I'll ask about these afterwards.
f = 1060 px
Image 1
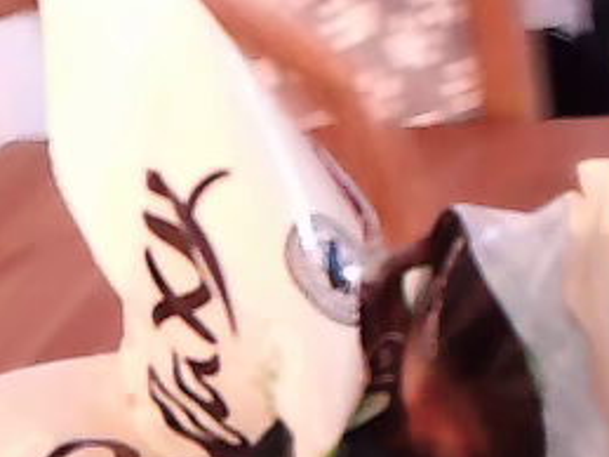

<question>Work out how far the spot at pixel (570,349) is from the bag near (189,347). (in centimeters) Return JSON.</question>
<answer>{"answer_cm": 4.9}</answer>
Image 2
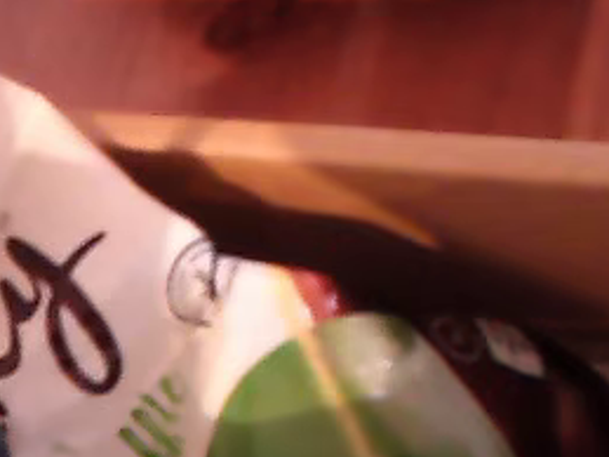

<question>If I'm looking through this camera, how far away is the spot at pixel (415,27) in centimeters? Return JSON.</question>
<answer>{"answer_cm": 20.9}</answer>
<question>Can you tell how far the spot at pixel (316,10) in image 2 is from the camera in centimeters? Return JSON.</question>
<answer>{"answer_cm": 21.8}</answer>
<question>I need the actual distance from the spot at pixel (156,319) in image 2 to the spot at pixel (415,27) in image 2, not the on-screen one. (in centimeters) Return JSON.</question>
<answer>{"answer_cm": 10.4}</answer>
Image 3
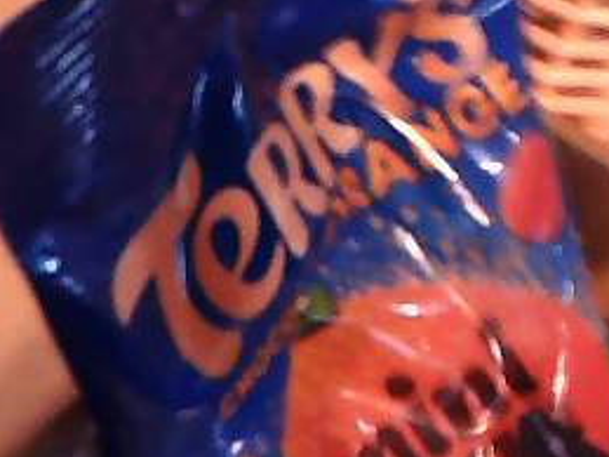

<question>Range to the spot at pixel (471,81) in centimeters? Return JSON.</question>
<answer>{"answer_cm": 15.2}</answer>
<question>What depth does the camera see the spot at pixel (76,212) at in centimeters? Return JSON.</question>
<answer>{"answer_cm": 14.5}</answer>
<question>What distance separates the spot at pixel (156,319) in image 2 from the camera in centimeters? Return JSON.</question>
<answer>{"answer_cm": 12.7}</answer>
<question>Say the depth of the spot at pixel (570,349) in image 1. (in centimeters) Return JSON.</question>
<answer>{"answer_cm": 13.7}</answer>
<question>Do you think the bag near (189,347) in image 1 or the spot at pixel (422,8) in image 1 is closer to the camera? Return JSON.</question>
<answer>{"answer": "bag near (189,347) in image 1"}</answer>
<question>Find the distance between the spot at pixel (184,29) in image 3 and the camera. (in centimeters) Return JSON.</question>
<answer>{"answer_cm": 15.0}</answer>
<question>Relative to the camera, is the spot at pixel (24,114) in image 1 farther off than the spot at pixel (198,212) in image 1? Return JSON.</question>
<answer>{"answer": true}</answer>
